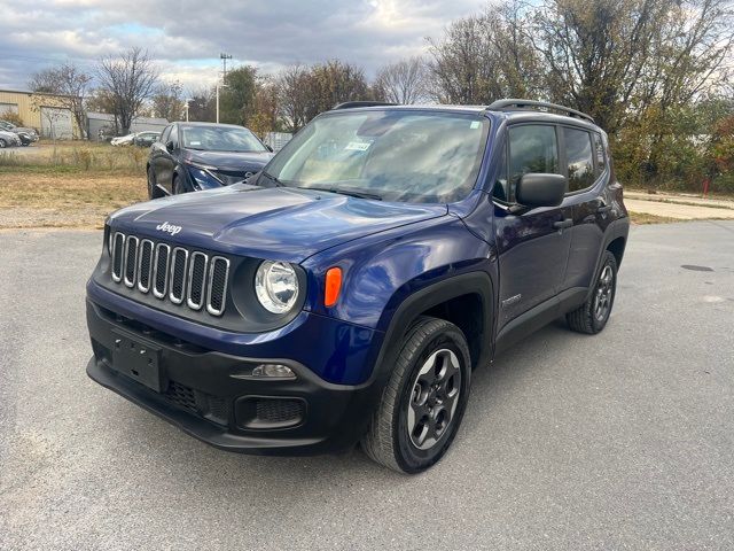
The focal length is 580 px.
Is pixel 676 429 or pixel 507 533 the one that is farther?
pixel 676 429

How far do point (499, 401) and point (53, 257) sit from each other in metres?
5.88

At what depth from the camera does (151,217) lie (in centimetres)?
279

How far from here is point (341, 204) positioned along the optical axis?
2.99 meters

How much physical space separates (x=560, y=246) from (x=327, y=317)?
7.39ft

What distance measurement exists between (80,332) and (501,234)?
341cm

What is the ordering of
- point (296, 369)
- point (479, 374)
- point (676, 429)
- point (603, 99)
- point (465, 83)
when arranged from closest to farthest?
point (296, 369), point (676, 429), point (479, 374), point (603, 99), point (465, 83)

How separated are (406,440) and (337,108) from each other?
2.66 meters

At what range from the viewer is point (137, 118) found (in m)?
63.0

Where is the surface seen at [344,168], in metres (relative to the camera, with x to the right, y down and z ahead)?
(-0.14, -0.66, 3.57)

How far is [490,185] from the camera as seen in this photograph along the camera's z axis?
3234mm

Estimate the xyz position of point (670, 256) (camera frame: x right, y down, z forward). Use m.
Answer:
(5.17, -0.32, 9.84)

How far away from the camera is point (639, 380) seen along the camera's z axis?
4.26 m

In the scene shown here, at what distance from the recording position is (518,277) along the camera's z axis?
346 cm

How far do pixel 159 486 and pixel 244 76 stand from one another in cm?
5765

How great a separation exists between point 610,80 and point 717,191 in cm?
706

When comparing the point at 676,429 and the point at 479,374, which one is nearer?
the point at 676,429

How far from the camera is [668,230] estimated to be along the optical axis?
13609mm

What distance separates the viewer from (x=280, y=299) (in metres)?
2.34

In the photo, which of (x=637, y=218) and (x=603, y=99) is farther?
(x=603, y=99)

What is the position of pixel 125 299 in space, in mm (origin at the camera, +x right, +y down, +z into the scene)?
(-1144, 111, 2734)

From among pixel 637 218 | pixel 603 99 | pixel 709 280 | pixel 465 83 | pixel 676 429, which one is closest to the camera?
pixel 676 429

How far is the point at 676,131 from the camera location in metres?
26.0
